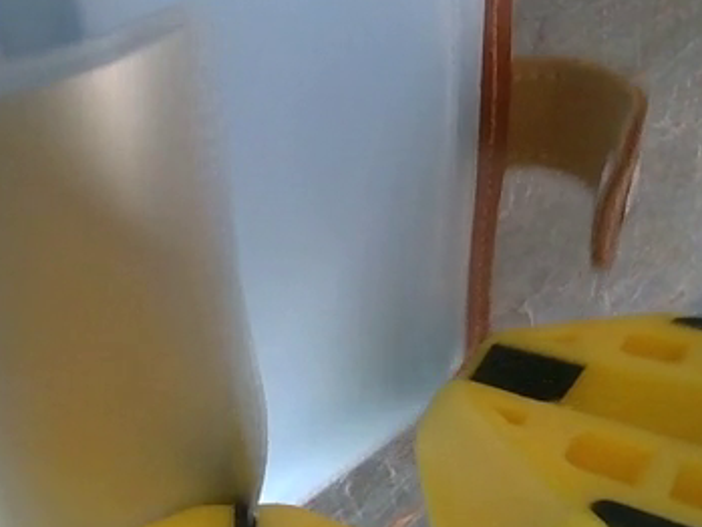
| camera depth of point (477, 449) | 120 millimetres |
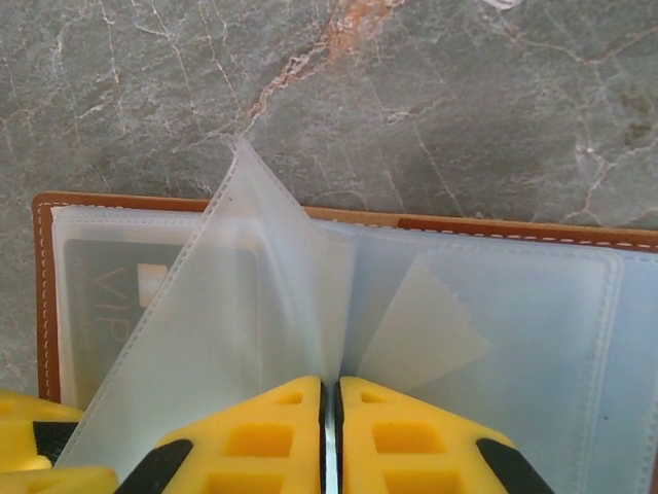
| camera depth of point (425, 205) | 85 millimetres |
